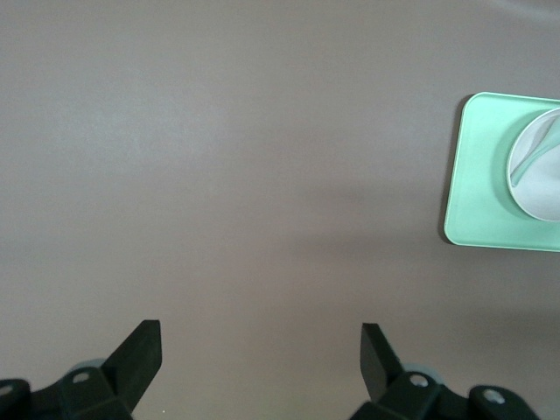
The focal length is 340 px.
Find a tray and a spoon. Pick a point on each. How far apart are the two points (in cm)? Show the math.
Tray: at (483, 216), depth ≈ 60.8 cm
Spoon: at (541, 149), depth ≈ 57.9 cm
Offset across the image ≈ 14.3 cm
Depth offset = 60.8 − 57.9 = 2.9 cm
Distance = √(offset across the image² + depth offset²) = √(14.3² + 2.9²) = 14.6 cm
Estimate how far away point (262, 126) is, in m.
0.558
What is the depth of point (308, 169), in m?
0.575
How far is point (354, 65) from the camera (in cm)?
55.3
